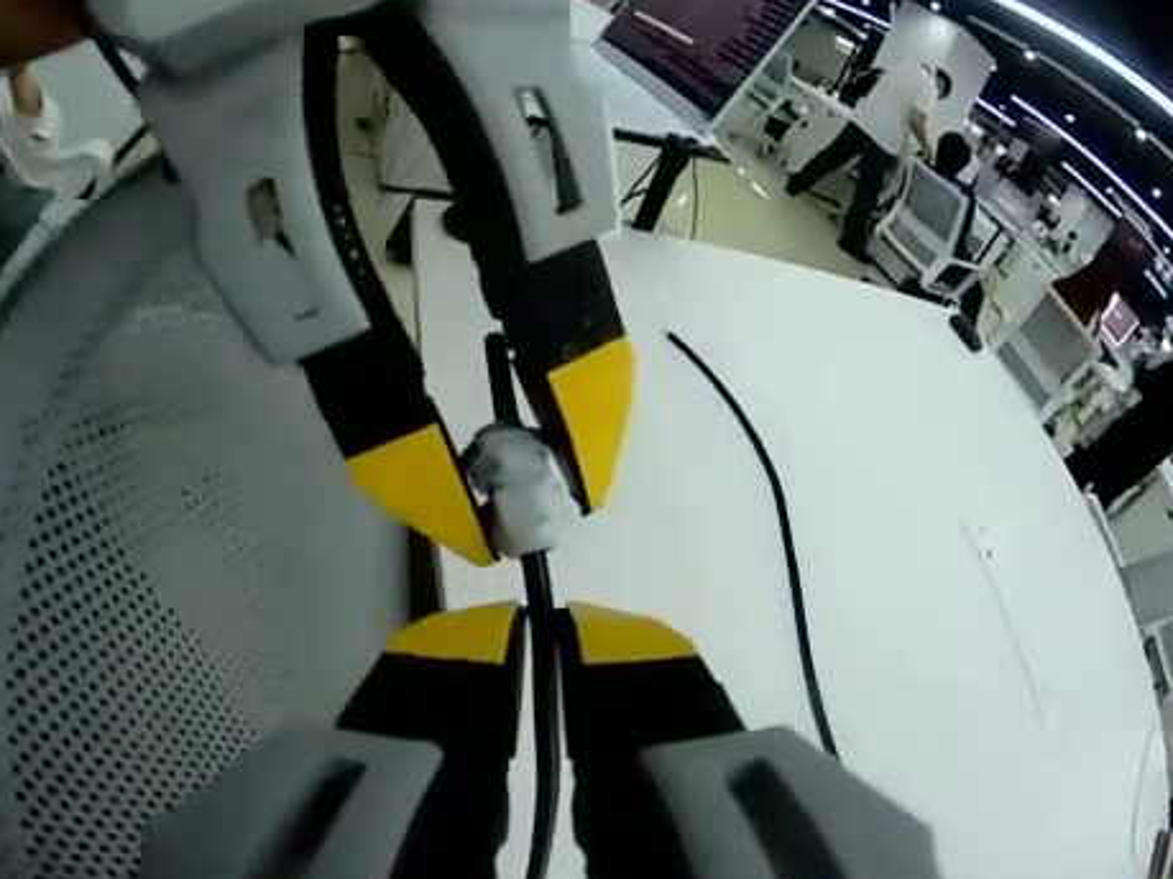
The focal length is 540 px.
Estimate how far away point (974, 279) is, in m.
2.23
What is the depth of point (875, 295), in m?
0.82
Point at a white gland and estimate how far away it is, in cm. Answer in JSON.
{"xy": [509, 471], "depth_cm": 11.9}
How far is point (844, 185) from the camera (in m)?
3.61
